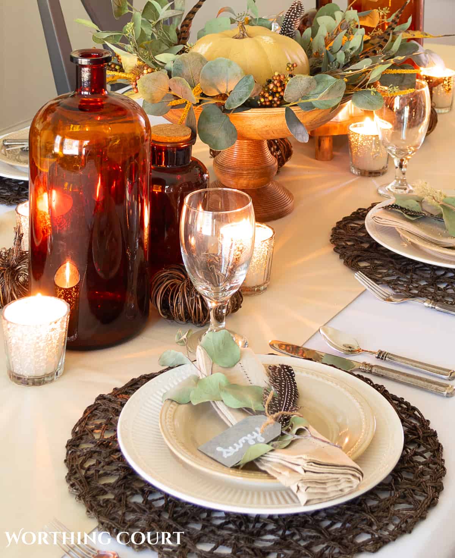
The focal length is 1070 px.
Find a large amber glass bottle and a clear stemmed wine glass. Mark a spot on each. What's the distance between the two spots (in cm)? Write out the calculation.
Large amber glass bottle: pixel (92, 205), depth ≈ 114.1 cm
Clear stemmed wine glass: pixel (217, 248), depth ≈ 112.4 cm
Gap across the image ≈ 14.1 cm
Depth gap = 114.1 − 112.4 = 1.7 cm
Distance = √(gap across the image² + depth gap²) = √(14.1² + 1.7²) = 14.2 cm
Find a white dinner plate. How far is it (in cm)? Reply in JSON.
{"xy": [235, 493], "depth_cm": 93.3}
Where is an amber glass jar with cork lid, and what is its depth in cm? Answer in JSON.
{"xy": [170, 189], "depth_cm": 129.5}
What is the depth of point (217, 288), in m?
1.144
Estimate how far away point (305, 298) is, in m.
1.349
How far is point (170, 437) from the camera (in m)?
0.976
